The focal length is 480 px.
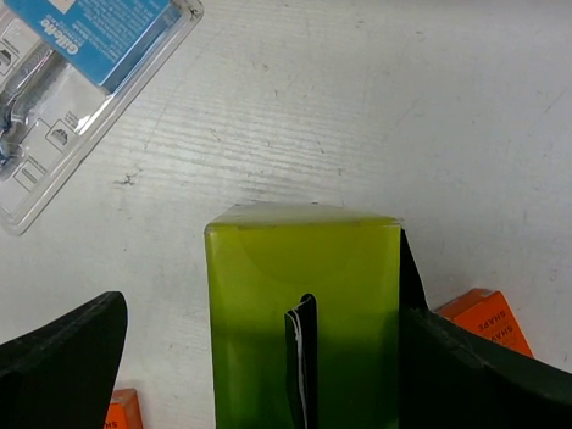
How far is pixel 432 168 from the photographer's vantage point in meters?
0.309

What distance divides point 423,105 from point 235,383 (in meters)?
0.238

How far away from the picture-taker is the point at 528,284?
1.022 feet

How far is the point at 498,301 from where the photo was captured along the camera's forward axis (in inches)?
11.31

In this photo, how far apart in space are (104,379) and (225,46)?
0.778 feet

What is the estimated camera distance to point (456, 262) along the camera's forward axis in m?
0.311

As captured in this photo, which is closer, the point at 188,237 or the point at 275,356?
the point at 275,356

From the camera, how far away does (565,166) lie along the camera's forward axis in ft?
1.013

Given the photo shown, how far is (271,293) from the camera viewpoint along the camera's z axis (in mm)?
122

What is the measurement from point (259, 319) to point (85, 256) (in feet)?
0.750

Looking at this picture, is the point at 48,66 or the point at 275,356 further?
the point at 48,66

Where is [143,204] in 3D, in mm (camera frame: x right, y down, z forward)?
(-94, -7, 310)

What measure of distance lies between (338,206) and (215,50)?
4.98 inches

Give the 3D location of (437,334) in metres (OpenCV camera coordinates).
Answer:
(0.033, 0.026, 0.105)

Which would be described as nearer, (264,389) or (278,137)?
(264,389)

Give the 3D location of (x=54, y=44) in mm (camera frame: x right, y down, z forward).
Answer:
(-140, -103, 284)

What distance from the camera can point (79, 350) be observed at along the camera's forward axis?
108 mm

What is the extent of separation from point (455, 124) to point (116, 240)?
0.229m

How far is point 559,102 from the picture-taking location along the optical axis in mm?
308

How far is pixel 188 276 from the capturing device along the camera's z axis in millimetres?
312
